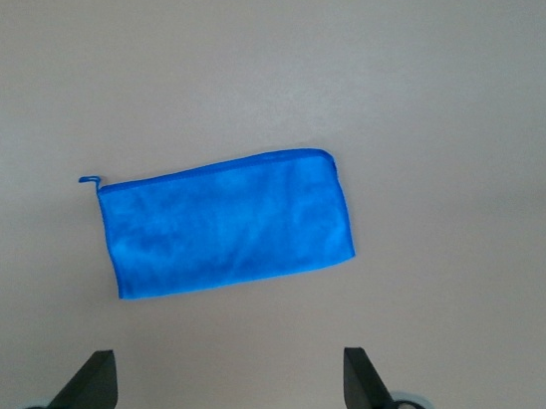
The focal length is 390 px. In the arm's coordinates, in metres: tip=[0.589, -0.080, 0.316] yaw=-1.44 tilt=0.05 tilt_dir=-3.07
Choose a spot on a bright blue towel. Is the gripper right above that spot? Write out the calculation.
Bright blue towel: at (260, 216)
Where the gripper would land: (244, 222)
Gap right in the picture ≈ 0.019 m
Gap up in the picture ≈ 0.009 m
Picture right, in the arm's axes = (cos(yaw), sin(yaw)) = (cos(-1.44), sin(-1.44)) = (0.130, -0.991)
Picture up, in the arm's axes = (-sin(yaw), cos(yaw)) = (0.991, 0.130)
Move = gap right × picture right + gap up × picture up = 0.019 × (0.130, -0.991) + 0.009 × (0.991, 0.130) = (0.011, -0.018) m
Target = tip + move = (0.589, -0.080) + (0.011, -0.018) = (0.600, -0.098) m
Distance to move = √(0.011² + (-0.018)²) = 0.021 m
Lined up (within 0.02 m)? 0.021 ≥ 0.02, so no
